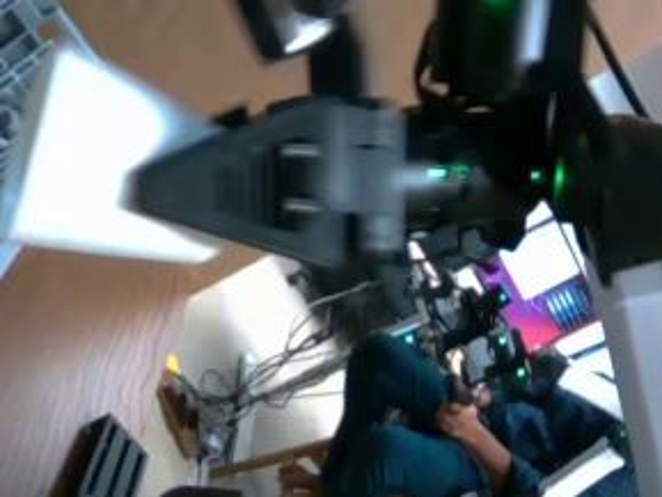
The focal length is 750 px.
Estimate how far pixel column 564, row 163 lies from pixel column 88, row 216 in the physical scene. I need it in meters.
about 0.212 m
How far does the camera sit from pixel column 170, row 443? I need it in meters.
about 2.082 m
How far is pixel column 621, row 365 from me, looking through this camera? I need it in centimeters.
about 37.7 cm
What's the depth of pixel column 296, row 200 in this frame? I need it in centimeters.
about 29.3 cm
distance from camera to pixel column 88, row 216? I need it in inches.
about 10.9 in
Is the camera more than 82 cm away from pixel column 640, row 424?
no
